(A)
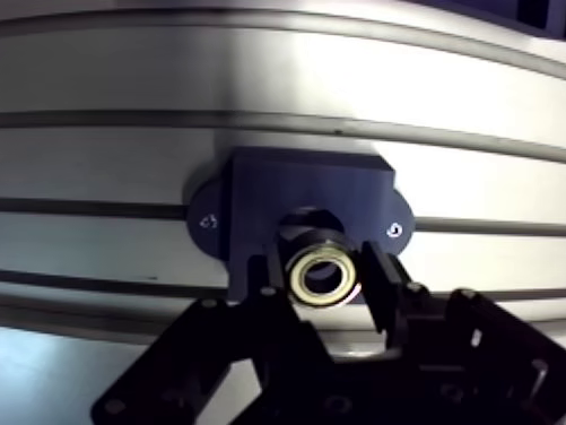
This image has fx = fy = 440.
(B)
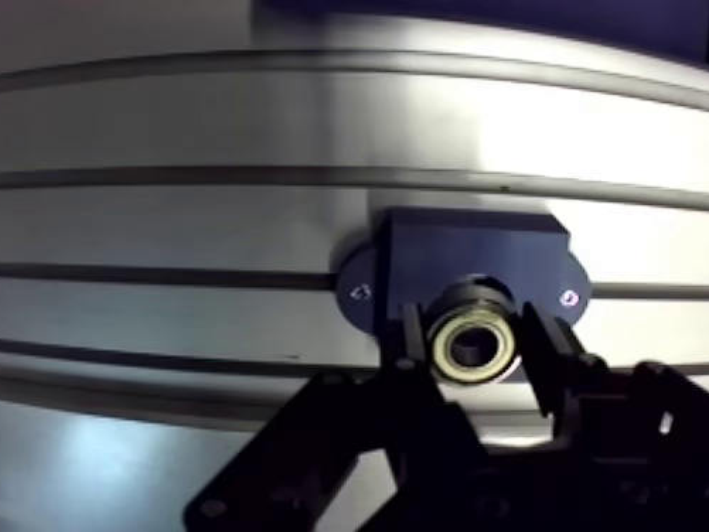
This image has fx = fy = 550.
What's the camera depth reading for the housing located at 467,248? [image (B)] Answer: 21.6 centimeters
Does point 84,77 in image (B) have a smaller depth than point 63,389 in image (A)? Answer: yes
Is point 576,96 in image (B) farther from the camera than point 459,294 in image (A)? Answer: yes
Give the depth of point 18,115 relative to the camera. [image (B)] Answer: 22.0 centimeters
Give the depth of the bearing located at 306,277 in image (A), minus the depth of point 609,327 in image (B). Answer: -7.4 centimeters
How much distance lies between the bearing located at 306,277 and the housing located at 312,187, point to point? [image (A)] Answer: 4.2 centimeters
